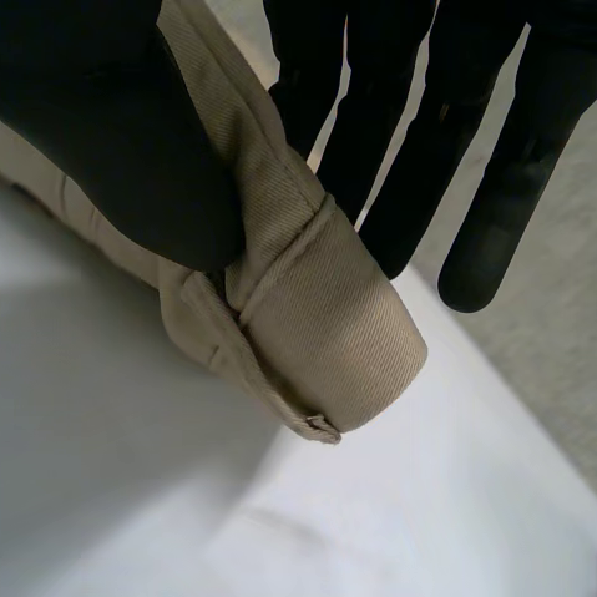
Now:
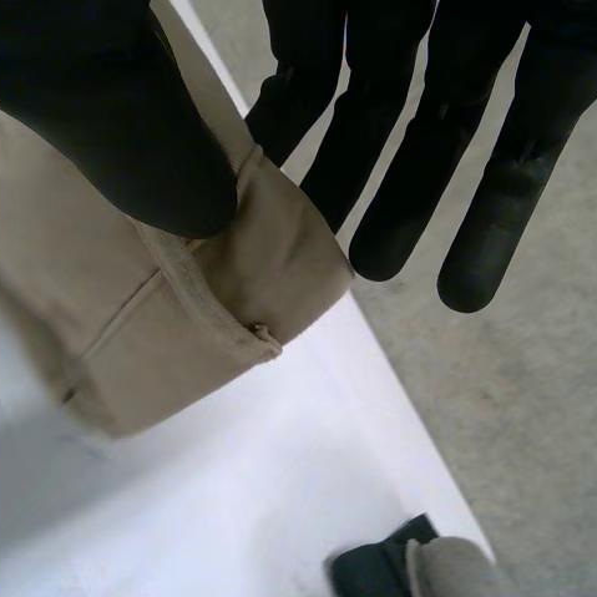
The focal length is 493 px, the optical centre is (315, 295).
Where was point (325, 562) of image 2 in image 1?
out of view
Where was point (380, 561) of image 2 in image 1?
out of view
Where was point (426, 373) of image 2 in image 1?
[538, 367]
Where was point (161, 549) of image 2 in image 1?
out of view
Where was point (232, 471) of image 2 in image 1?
[451, 524]
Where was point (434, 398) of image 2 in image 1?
[552, 395]
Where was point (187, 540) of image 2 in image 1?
out of view
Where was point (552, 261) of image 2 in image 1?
out of view
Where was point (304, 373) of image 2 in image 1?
[440, 379]
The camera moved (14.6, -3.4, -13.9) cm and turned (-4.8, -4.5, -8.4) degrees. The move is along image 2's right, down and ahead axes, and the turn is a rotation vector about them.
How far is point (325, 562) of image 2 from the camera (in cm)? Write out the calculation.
Same point in image 1: out of view, so can't triangulate
Depth by eye ≈ 43.5 cm
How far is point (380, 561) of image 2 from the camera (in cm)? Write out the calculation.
Same point in image 1: out of view, so can't triangulate
Depth by eye ≈ 42.2 cm
